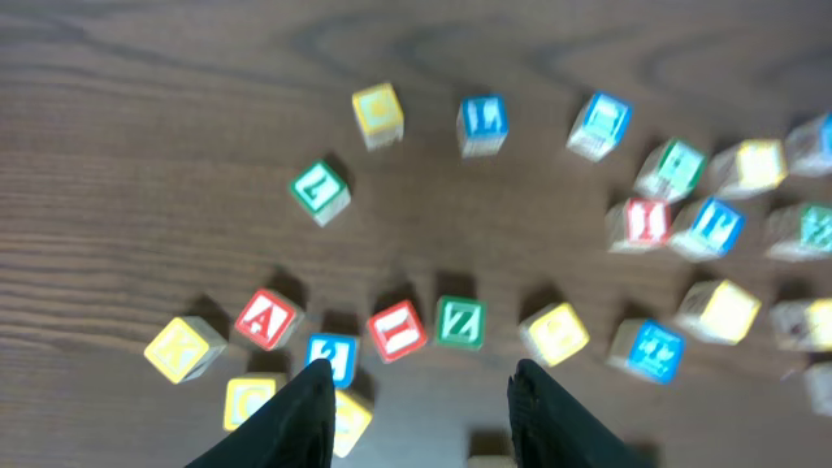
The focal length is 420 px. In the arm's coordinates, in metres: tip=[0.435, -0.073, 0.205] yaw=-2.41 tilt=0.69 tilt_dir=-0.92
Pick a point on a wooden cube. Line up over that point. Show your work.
Wooden cube: at (718, 310)
Spot straight below the gripper: (398, 350)
Gap right in the picture ≈ 0.217 m
Gap up in the picture ≈ 0.027 m
Picture right, in the arm's axes = (cos(yaw), sin(yaw)) = (cos(-2.41), sin(-2.41)) = (-0.744, -0.668)
Picture up, in the arm's axes = (-sin(yaw), cos(yaw)) = (0.668, -0.744)
Move = gap right × picture right + gap up × picture up = 0.217 × (-0.744, -0.668) + 0.027 × (0.668, -0.744) = (-0.143, -0.165) m
Goal = tip + move = (0.435, -0.073) + (-0.143, -0.165) = (0.292, -0.238) m
Distance to move = √((-0.143)² + (-0.165)²) = 0.218 m
Lined up to begin with (within 0.02 m)? 0.218 ≥ 0.02, so no
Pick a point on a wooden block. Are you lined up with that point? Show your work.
Wooden block: at (377, 108)
Spot straight below the gripper: (398, 350)
Gap right in the picture ≈ -0.018 m
Gap up in the picture ≈ 0.167 m
Picture right, in the arm's axes = (cos(yaw), sin(yaw)) = (cos(-2.41), sin(-2.41)) = (-0.744, -0.668)
Picture up, in the arm's axes = (-sin(yaw), cos(yaw)) = (0.668, -0.744)
Move = gap right × picture right + gap up × picture up = -0.018 × (-0.744, -0.668) + 0.167 × (0.668, -0.744) = (0.125, -0.112) m
Goal = tip + move = (0.435, -0.073) + (0.125, -0.112) = (0.560, -0.185) m
Distance to move = √(0.125² + (-0.112)²) = 0.168 m
Lined up (within 0.02 m)? 0.168 ≥ 0.02, so no
